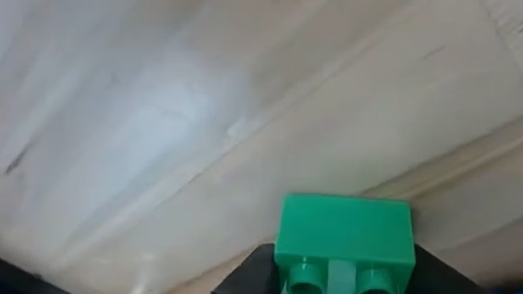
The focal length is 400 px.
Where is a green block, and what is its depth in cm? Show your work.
Location: (344, 240)
Edges: (286, 284), (404, 292)
Span in the image = sqrt((404 - 286)**2 + (292 - 284)**2) = 118 px
Real span ~ 2.8 cm
Depth = focal length * real span / span in the image = 400 * 2.8 / 118 = 9.5 cm
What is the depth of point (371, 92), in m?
0.08
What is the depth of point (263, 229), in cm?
11.4
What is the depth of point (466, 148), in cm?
8.6
